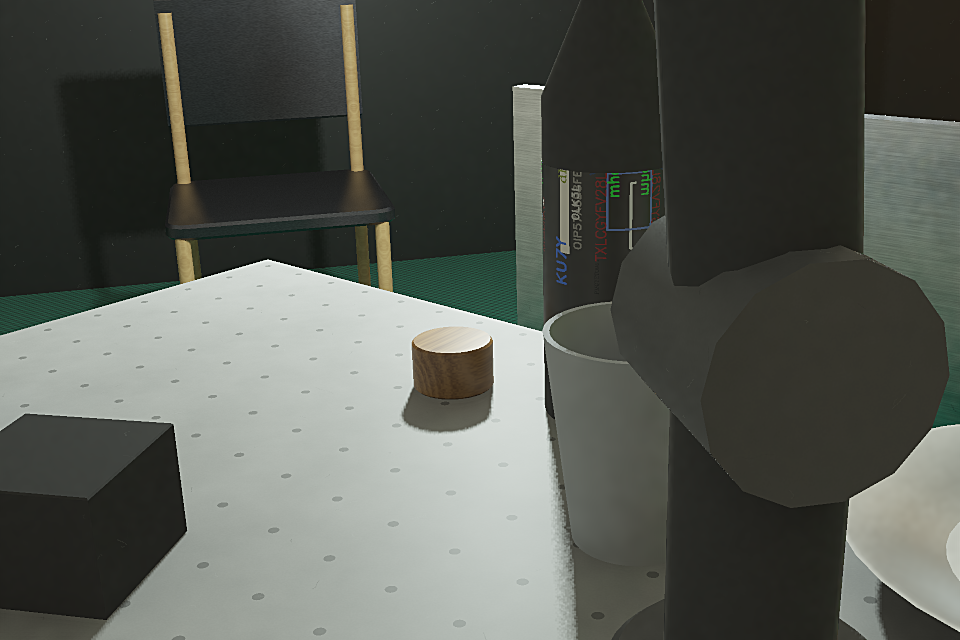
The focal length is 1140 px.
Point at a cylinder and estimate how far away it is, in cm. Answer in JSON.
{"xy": [452, 362], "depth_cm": 69.5}
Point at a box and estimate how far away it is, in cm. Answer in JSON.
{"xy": [84, 511], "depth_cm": 47.2}
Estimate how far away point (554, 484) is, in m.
0.595
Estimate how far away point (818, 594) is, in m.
0.357
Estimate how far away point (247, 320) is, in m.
0.859
